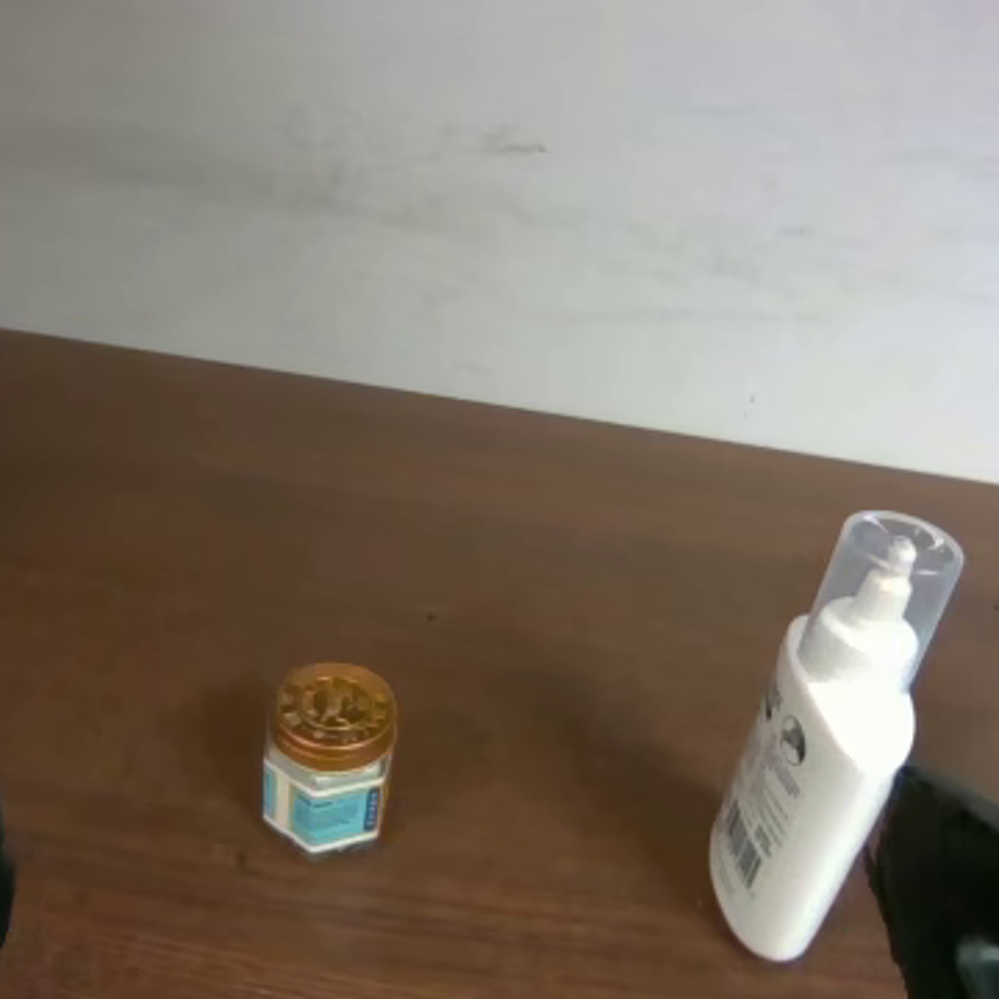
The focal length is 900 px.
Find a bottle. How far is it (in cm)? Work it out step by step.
Location: (828, 747)
Opposite edges: (761, 709), (904, 762)
Size in the image = sqrt((904 - 761)**2 + (762 - 709)**2) = 153 px
Actual size ~ 4.0 cm
Distance = focal length * actual size / size in the image = 900 * 4.0 / 153 = 23.5 cm
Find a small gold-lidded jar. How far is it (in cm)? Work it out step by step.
Location: (334, 711)
Opposite edges: (316, 854), (341, 664)
Size in the image = sqrt((341 - 316)**2 + (854 - 664)**2) = 192 px
Actual size ~ 6.0 cm
Distance = focal length * actual size / size in the image = 900 * 6.0 / 192 = 28.1 cm
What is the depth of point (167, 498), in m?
0.480
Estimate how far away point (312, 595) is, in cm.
41.7
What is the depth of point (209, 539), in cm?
44.9
